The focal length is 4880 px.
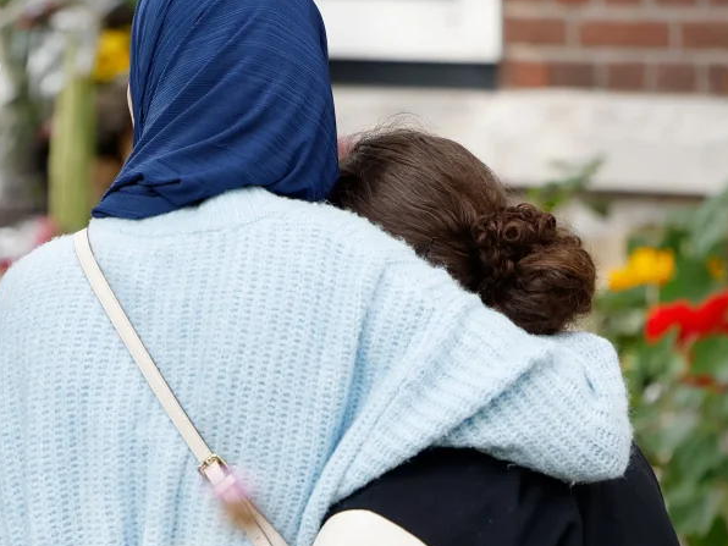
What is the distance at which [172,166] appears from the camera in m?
4.01

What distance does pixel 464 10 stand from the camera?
9.83 meters

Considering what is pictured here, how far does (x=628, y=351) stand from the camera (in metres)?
8.13

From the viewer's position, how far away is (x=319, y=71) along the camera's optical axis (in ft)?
13.3

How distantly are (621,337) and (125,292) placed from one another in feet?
14.1

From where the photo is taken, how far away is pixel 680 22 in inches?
361

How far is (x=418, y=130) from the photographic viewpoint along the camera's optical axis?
4.32m

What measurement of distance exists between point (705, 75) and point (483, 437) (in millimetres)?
5379

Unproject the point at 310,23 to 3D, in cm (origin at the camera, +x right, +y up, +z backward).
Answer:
(-4, 21, -408)

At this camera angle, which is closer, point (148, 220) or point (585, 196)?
point (148, 220)

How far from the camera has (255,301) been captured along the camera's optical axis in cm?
389

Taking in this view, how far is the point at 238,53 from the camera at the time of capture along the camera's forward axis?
13.0ft

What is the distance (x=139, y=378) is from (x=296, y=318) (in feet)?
0.51

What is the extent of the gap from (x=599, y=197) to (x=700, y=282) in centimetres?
116

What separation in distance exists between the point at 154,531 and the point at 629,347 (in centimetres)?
428

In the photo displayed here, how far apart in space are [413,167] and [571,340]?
229mm

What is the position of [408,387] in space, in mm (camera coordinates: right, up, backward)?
(35, -90, -3813)

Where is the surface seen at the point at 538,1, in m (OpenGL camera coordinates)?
(0.34, 0.53, -9.49)

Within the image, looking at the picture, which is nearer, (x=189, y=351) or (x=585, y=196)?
(x=189, y=351)

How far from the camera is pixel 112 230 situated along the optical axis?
13.3 ft
